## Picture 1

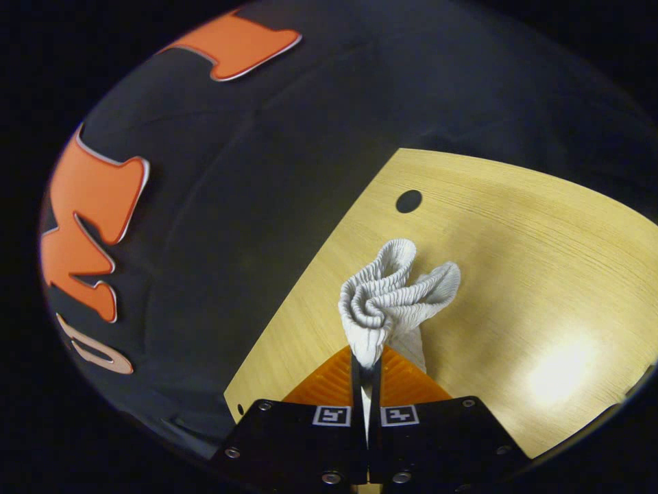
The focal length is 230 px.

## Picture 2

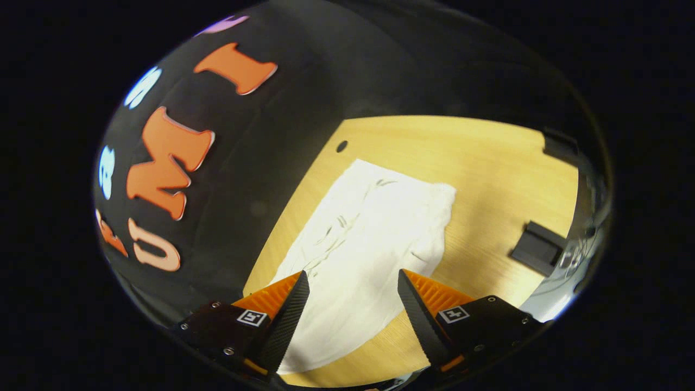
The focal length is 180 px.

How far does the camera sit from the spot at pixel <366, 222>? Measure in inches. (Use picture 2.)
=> 13.2
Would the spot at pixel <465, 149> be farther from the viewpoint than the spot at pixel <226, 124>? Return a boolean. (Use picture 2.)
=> False
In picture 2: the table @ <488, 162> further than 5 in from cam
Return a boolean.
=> True
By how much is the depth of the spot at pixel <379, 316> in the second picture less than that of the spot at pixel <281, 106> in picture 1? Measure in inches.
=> 3.0
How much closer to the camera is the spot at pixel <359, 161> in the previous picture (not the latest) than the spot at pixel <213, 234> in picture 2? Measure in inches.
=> 2.8
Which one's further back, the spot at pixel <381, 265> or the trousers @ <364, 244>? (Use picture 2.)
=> trousers @ <364, 244>
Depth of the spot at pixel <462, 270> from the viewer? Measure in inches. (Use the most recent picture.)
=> 7.2
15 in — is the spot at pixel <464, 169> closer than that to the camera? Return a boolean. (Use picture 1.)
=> True
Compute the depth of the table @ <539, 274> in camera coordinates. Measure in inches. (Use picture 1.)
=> 5.0
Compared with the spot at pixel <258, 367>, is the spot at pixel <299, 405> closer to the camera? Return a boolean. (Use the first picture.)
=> True
